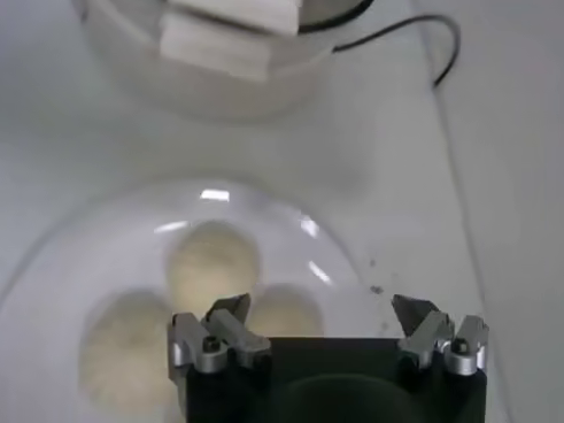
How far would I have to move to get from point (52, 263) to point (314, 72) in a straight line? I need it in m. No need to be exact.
About 0.34 m.
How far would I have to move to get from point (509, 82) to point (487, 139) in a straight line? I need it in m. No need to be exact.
About 0.07 m.
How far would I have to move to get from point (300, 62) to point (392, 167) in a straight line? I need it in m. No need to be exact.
About 0.19 m.
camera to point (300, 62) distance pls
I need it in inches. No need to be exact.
Around 14 in.
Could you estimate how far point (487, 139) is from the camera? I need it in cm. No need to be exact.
About 46 cm from the camera.
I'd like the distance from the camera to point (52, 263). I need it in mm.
I'd estimate 298 mm.
